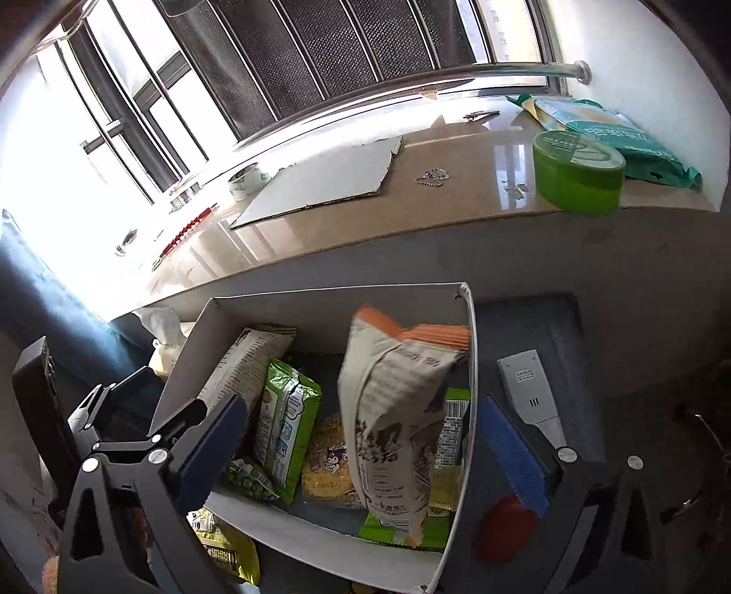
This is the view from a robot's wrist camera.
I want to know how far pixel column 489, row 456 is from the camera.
About 21.4 centimeters
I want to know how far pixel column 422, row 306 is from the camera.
About 22.2 centimeters
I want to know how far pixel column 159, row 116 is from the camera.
About 49.7 centimeters
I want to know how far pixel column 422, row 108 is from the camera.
About 50.3 centimeters
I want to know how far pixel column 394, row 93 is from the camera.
About 46.4 centimeters
